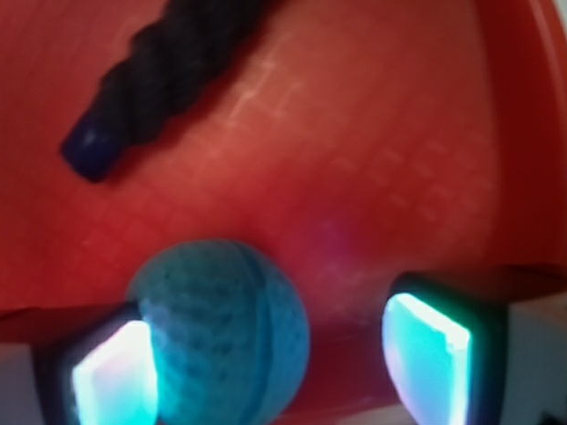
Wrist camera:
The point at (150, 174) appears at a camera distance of 75 millimeters.
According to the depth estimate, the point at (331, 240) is 80 millimeters from the camera.
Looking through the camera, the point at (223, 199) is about 77 millimeters away.
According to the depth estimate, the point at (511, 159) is 75 millimeters from the camera.
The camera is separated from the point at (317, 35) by 70 millimeters.
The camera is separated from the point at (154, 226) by 77 millimeters.
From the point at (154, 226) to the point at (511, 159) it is 94 millimeters.
